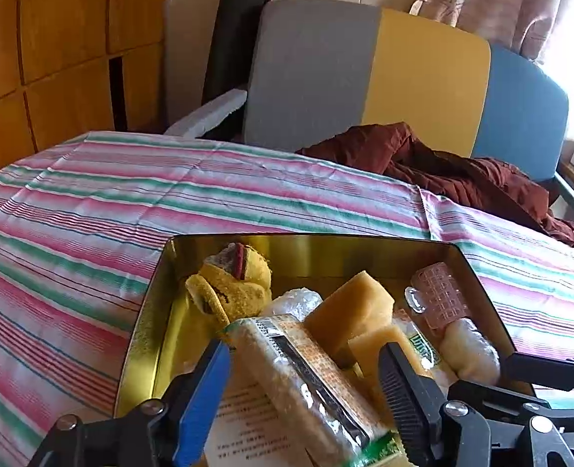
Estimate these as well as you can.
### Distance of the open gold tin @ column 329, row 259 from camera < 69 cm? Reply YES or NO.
YES.

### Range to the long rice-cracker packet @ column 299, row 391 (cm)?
13.5

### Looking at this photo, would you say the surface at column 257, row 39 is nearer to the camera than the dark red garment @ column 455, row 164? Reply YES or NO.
NO.

